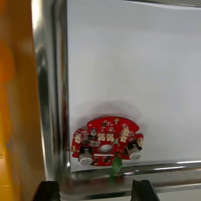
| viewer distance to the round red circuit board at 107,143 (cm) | 20.9 |
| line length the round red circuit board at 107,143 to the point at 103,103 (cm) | 5.4 |
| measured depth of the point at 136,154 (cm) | 20.5 |
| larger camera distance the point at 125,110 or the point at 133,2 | point at 125,110 |
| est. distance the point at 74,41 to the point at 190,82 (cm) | 14.9 |
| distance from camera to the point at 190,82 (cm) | 20.7 |
